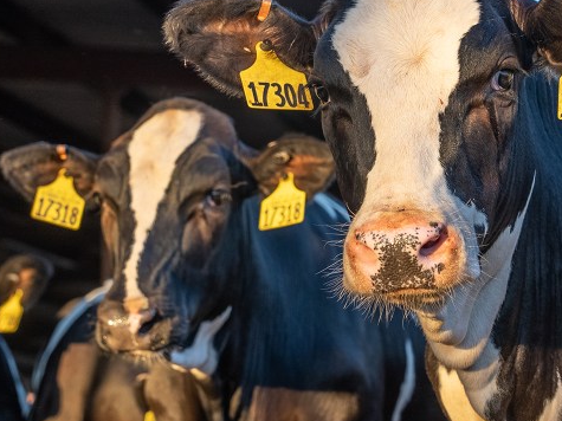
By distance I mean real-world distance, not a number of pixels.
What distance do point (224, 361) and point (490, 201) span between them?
2913mm

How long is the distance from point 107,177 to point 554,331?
3.05m

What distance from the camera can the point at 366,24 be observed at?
13.6 feet

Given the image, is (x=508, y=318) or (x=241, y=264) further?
(x=241, y=264)

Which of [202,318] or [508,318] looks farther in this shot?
[202,318]

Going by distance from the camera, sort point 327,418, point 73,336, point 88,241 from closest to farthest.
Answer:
point 327,418
point 73,336
point 88,241

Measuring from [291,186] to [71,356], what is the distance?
80.2 inches

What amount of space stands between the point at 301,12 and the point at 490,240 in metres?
6.44

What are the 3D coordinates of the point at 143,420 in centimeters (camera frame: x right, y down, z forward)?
(-67, 103, 730)

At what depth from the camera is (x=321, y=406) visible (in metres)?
6.44

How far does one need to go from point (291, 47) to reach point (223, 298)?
7.37ft

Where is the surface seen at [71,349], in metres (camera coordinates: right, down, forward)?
(-1.14, 0.76, 8.12)

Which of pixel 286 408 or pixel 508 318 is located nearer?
pixel 508 318

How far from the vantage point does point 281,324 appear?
22.1 feet

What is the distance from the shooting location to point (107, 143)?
11500 mm

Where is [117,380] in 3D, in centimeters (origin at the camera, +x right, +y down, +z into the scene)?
(-83, 86, 753)

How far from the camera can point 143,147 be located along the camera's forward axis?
22.1ft

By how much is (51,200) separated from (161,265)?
4.15ft

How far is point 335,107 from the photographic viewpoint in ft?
13.6

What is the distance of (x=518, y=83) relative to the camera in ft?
13.6

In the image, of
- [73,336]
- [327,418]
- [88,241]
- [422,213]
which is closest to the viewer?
[422,213]

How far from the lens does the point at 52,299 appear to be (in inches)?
963

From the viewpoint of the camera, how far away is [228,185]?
6.67m
